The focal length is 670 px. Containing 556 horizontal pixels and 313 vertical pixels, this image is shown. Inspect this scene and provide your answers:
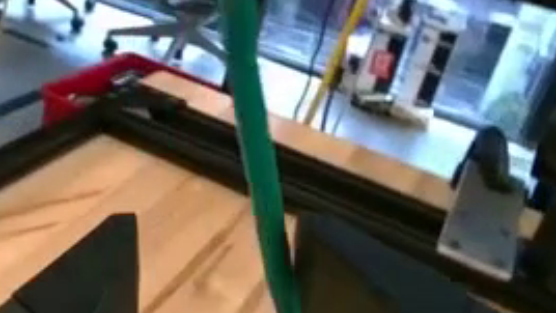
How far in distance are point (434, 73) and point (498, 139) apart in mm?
2664

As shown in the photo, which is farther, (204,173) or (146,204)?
(204,173)

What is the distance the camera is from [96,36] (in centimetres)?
331.0

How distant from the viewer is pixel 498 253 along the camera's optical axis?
518mm

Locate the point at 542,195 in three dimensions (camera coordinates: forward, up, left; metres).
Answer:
(0.513, -0.027, -0.180)

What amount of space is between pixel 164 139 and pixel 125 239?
468 mm

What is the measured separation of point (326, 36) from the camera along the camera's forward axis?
3503mm

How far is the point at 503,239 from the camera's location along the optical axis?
0.539 m

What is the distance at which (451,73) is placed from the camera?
136.32 inches

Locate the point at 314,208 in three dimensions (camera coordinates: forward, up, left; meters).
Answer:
(0.527, -0.039, -0.025)

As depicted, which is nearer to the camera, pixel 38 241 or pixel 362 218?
pixel 38 241

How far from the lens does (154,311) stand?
387 millimetres

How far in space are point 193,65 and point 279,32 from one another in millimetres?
656

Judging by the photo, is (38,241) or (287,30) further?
(287,30)

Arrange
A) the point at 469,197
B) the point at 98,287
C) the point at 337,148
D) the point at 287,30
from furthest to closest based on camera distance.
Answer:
the point at 287,30 > the point at 337,148 > the point at 469,197 > the point at 98,287

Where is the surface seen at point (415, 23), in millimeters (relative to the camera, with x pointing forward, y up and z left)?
(3217, 607, -608)

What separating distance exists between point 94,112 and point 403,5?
2.829 meters

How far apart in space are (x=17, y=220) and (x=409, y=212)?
0.978 feet

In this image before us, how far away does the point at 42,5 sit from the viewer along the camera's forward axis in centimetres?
352.8

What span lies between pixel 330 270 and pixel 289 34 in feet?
11.561

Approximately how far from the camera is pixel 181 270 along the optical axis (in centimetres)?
43.1

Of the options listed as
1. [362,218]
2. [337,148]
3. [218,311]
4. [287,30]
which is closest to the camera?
[218,311]

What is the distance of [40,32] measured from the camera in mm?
3192
